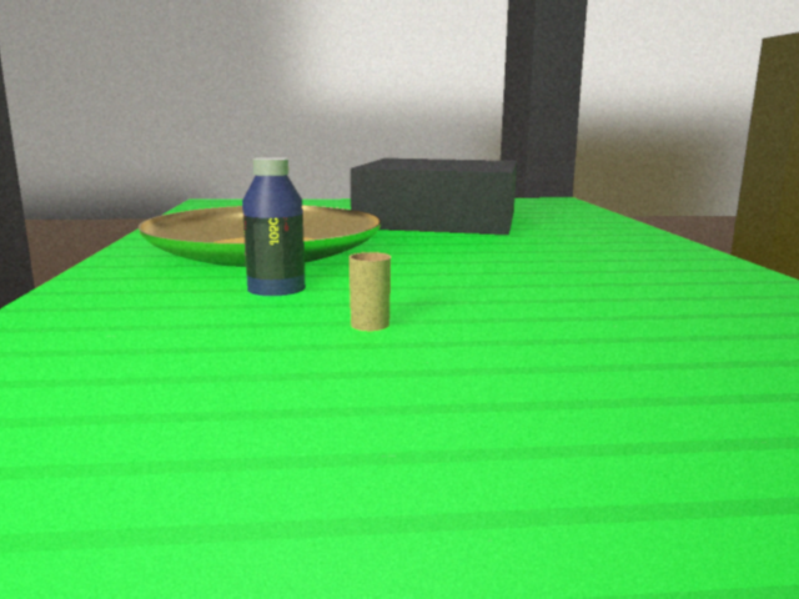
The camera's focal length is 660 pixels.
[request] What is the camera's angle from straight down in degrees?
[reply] 74
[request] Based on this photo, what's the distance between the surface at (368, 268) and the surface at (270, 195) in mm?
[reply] 137
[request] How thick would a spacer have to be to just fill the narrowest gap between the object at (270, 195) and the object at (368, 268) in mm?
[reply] 96
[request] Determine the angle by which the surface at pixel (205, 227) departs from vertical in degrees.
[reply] 60
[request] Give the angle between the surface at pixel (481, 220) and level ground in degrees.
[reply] 90
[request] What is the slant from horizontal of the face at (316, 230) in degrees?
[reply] 24
